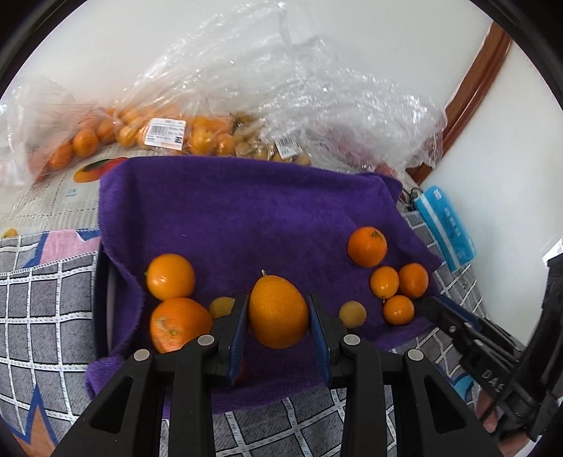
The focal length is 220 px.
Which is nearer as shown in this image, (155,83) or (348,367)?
(348,367)

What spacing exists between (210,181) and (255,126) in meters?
0.107

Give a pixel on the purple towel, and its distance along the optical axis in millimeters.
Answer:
(229,211), 204 millimeters

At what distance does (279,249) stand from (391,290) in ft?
0.393

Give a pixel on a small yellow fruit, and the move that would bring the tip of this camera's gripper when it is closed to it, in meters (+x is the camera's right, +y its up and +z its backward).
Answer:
(221, 306), offset (-0.036, -0.005, 0.000)

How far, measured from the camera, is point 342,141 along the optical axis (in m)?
0.267

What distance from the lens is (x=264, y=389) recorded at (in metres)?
0.102

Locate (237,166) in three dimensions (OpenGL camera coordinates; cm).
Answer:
(-4.0, 7.8, -20.6)

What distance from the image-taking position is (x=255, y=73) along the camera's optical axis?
0.219 meters

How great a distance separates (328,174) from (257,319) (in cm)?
20.8

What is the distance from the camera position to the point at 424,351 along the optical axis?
0.189 meters

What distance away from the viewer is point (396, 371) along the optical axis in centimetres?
6.1

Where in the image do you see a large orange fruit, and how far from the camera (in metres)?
(277, 311), 0.100 metres

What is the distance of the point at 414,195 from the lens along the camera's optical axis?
37.3 cm

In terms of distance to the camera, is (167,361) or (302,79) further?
(302,79)

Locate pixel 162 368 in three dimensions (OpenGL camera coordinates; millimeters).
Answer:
(-43, -46, -62)

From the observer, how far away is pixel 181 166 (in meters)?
0.180

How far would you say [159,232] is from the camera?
165 millimetres

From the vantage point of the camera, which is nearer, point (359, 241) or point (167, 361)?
point (167, 361)

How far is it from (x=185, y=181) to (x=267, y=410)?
0.205 meters
